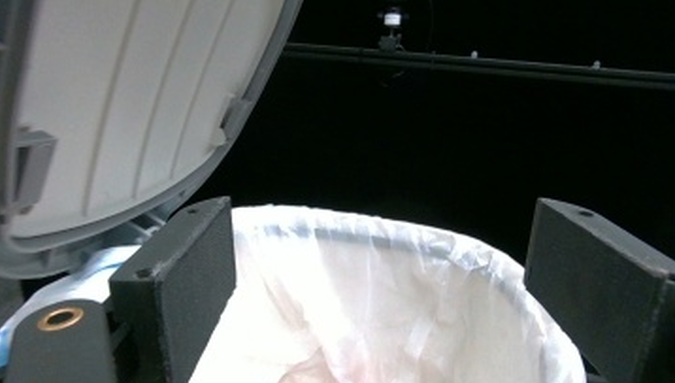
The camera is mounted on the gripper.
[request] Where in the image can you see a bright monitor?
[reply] no bright monitor visible
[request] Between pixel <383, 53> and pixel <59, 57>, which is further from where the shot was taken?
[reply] pixel <383, 53>
